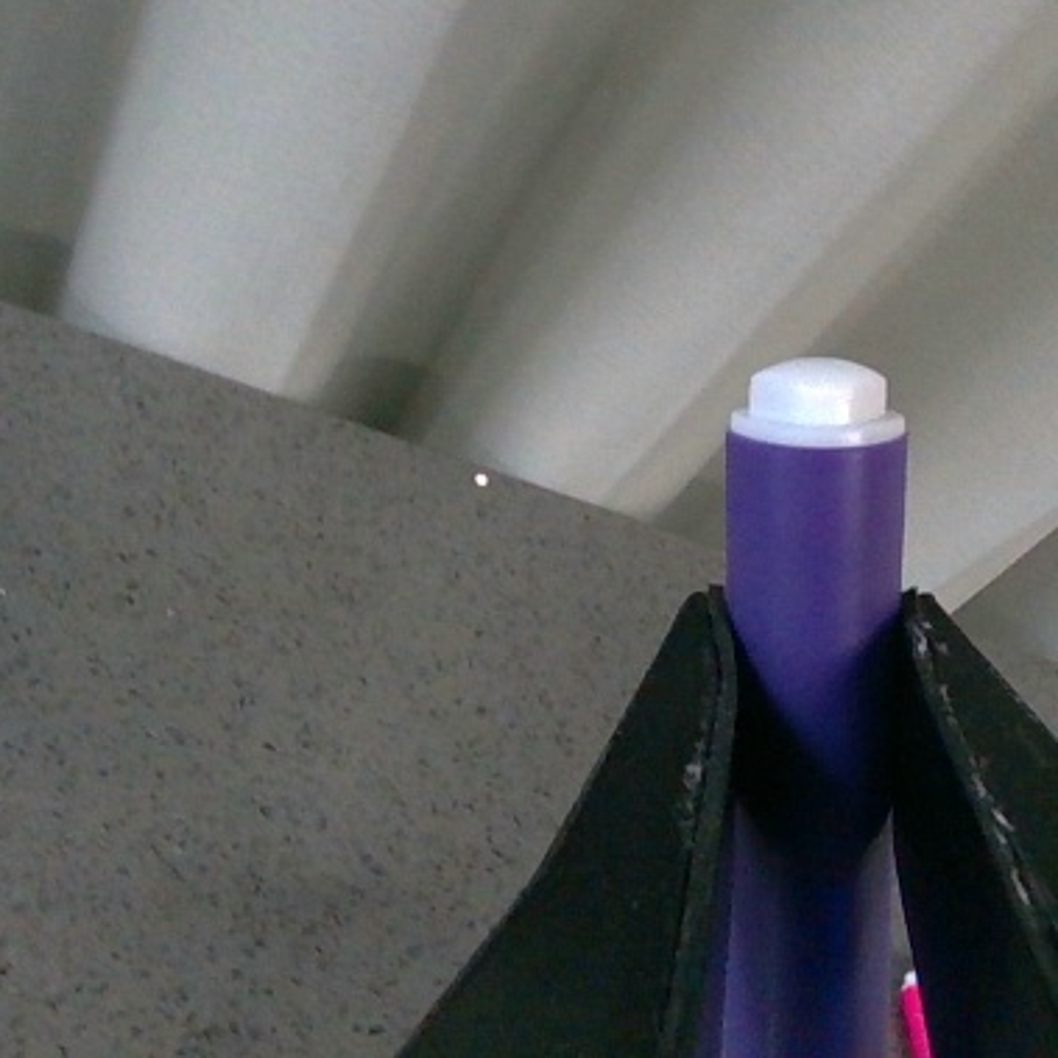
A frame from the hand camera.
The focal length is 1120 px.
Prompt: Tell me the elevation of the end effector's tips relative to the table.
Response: Approx. 21.9 centimeters

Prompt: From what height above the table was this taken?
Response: Approx. 28.3 centimeters

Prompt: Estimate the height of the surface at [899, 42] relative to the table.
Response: Approx. 21.2 centimeters

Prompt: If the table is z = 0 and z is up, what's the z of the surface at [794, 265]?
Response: Approx. 13.8 centimeters

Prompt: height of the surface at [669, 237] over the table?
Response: Approx. 11.7 centimeters

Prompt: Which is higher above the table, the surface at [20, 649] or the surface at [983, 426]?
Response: The surface at [983, 426]

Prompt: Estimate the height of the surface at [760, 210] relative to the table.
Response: Approx. 14.7 centimeters

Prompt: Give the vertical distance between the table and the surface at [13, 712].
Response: Approx. 0.0 centimeters

